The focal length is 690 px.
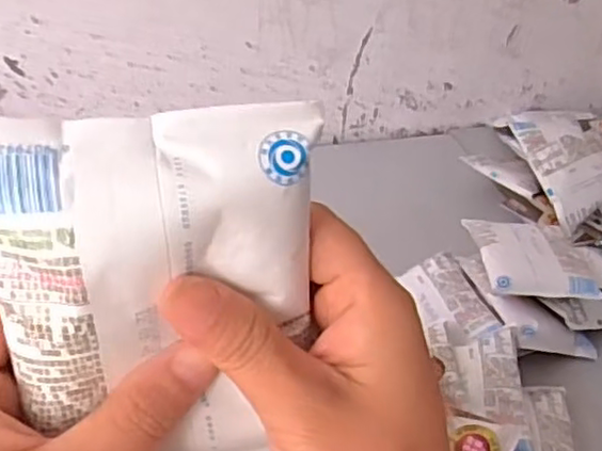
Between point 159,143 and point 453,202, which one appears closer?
point 159,143

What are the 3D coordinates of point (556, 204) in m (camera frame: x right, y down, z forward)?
(0.261, -0.023, 0.678)

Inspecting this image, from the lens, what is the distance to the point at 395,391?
0.207m

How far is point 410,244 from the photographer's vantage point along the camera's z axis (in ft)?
2.421

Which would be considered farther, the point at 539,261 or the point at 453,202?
the point at 453,202

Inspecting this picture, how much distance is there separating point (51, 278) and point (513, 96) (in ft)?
2.857

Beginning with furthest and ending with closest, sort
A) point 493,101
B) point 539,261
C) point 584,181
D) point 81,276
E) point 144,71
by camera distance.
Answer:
point 493,101
point 144,71
point 584,181
point 539,261
point 81,276

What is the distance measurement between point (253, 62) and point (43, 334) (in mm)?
699

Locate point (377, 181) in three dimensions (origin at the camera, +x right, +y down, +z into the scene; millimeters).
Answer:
(90, -49, 794)

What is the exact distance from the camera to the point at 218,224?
0.656 feet

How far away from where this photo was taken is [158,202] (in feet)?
0.632

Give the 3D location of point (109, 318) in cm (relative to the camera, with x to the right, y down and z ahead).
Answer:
(-5.2, 2.6, 20.3)

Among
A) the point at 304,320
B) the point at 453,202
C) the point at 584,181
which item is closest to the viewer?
the point at 304,320

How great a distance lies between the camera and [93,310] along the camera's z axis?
0.654ft

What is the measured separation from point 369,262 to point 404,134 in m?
0.758

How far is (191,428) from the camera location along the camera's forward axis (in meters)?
0.231

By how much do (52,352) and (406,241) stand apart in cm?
57.0

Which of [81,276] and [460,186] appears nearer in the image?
[81,276]

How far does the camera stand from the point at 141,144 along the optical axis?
0.196 metres

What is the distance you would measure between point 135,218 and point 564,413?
1.384 feet

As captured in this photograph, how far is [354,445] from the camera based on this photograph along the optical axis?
201 mm

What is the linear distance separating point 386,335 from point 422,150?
0.643 meters

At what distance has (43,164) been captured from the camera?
19.1cm
